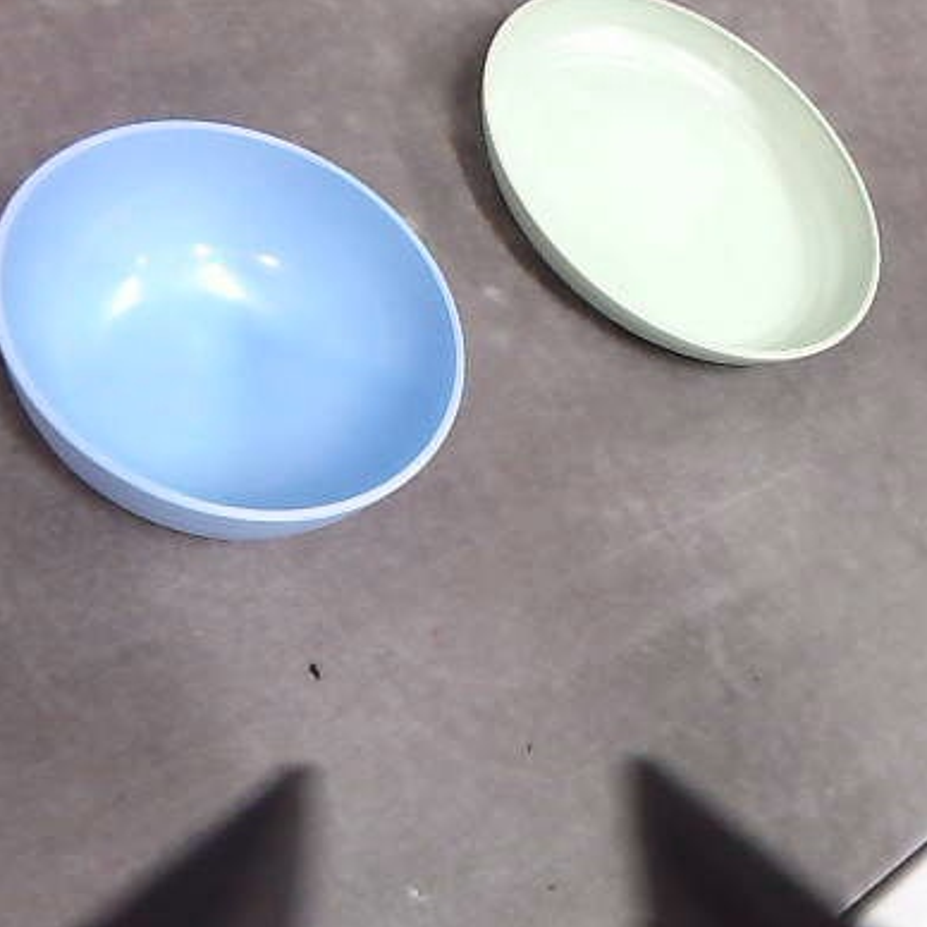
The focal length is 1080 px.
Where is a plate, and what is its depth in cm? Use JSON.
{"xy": [679, 168], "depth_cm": 50.5}
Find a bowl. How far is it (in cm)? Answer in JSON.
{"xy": [228, 323], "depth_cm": 36.1}
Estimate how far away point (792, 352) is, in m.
0.456
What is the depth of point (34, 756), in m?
0.291
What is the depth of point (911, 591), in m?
0.454
